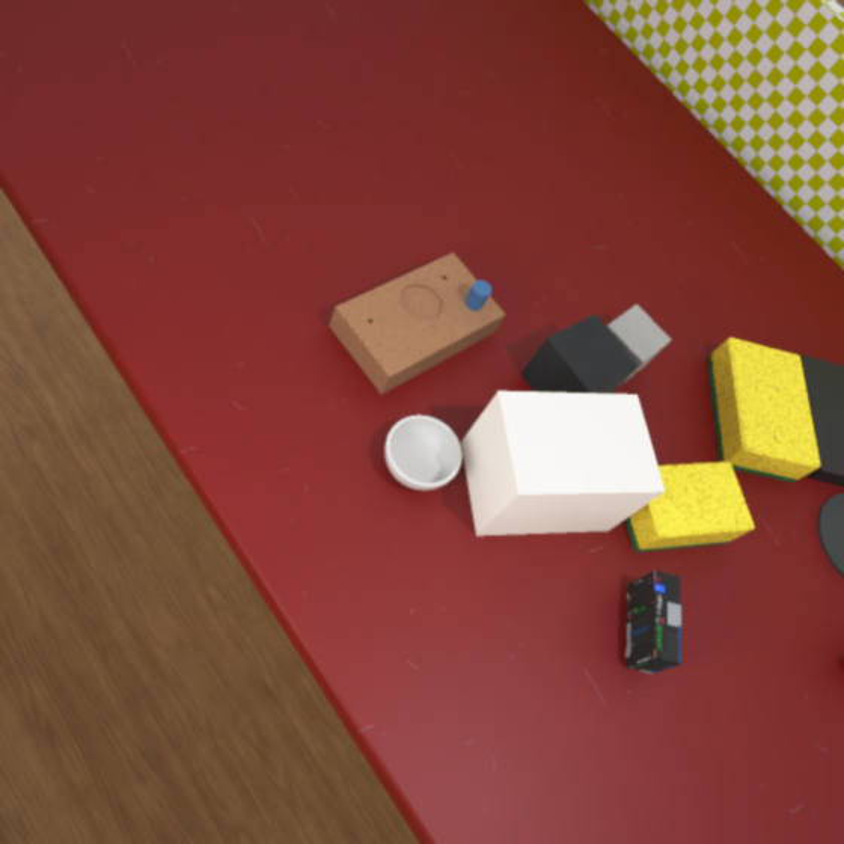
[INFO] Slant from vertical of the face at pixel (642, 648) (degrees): 0
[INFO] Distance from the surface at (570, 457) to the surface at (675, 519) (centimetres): 11.5
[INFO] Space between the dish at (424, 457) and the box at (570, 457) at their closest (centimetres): 1.0
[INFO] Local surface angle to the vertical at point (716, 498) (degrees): 90
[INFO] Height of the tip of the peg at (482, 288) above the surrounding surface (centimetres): 2.0
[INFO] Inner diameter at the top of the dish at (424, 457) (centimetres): 5.1
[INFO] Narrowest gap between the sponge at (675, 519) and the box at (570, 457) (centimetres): 1.6
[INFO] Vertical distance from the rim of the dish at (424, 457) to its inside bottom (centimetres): 2.0
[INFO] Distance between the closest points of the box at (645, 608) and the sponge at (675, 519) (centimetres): 2.7
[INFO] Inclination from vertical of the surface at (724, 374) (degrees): 0
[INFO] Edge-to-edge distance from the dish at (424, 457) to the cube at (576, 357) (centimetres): 9.8
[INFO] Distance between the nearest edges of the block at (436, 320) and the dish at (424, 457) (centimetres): 3.3
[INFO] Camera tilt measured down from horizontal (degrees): 58
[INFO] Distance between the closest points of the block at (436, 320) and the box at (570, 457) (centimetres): 6.5
